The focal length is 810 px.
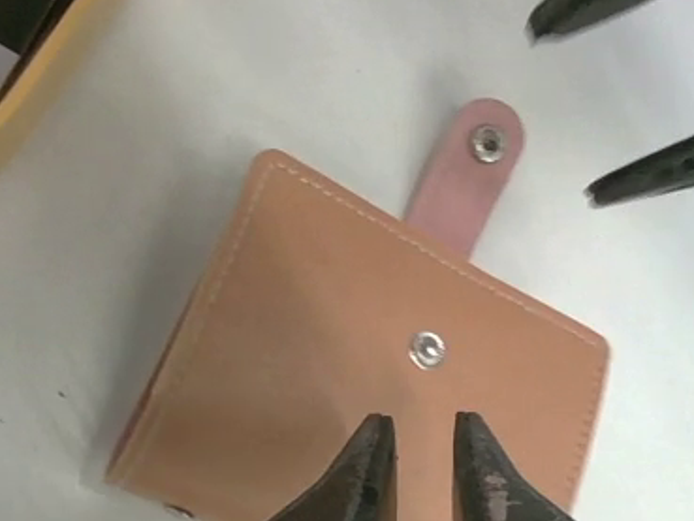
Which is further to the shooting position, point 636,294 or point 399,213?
point 636,294

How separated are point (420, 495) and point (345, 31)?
125 mm

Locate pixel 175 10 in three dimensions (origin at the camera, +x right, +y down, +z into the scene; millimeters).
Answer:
(-40, -59, 205)

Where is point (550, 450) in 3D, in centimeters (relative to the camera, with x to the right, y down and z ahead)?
(4.9, 4.6, 19.1)

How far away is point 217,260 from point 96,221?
1.20 inches

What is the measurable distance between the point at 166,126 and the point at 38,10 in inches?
1.54

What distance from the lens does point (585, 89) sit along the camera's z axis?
26.3cm

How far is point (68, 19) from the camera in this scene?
0.147 metres

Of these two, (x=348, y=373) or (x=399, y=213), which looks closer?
(x=348, y=373)

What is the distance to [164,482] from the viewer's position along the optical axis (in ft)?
0.529

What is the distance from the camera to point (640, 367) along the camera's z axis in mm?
245

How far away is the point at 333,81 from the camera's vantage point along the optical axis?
0.221 meters

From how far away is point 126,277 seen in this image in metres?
0.184

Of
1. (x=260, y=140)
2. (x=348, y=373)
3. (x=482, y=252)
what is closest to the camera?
(x=348, y=373)

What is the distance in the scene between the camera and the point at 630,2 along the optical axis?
0.521ft

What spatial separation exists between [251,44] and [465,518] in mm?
148

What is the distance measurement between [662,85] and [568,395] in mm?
139

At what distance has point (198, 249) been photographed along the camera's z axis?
0.192 metres

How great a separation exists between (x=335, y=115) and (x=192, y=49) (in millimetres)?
39

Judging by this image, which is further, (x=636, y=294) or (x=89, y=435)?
(x=636, y=294)

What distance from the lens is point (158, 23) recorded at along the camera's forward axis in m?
0.203

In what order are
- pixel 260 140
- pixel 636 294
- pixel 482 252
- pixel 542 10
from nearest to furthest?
pixel 542 10, pixel 260 140, pixel 482 252, pixel 636 294

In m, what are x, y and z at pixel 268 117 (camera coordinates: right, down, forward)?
(-0.019, -0.035, 0.209)
